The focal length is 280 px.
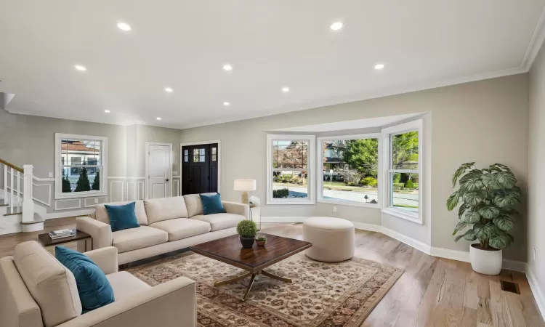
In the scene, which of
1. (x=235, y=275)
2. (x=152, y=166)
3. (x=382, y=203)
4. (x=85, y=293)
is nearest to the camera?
(x=85, y=293)

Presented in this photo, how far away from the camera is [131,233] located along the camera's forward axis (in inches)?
139

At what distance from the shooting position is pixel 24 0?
2064 millimetres

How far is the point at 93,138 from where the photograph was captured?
24.0ft

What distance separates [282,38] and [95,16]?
162 centimetres

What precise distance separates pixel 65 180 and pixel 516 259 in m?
9.01

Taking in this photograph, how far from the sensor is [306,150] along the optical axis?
254 inches

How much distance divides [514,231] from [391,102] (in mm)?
2372

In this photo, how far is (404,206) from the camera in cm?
498

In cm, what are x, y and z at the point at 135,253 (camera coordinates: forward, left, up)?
(342, 170, -112)

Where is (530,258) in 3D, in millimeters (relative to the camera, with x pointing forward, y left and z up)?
(3184, -2978, -1096)

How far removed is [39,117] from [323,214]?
701cm

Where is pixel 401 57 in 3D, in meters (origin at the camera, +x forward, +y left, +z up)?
(3.13, -1.47, 1.21)

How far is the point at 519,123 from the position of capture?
135 inches

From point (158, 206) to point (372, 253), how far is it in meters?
3.34

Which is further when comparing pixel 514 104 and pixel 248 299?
pixel 514 104

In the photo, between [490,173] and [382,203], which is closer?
[490,173]

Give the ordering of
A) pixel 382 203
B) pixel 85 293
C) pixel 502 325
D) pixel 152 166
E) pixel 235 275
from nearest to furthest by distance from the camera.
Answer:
1. pixel 85 293
2. pixel 502 325
3. pixel 235 275
4. pixel 382 203
5. pixel 152 166

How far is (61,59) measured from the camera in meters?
3.22

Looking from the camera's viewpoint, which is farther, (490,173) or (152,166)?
(152,166)

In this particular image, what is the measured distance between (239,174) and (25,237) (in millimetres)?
4189

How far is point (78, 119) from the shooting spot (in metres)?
7.01

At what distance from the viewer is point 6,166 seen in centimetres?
555
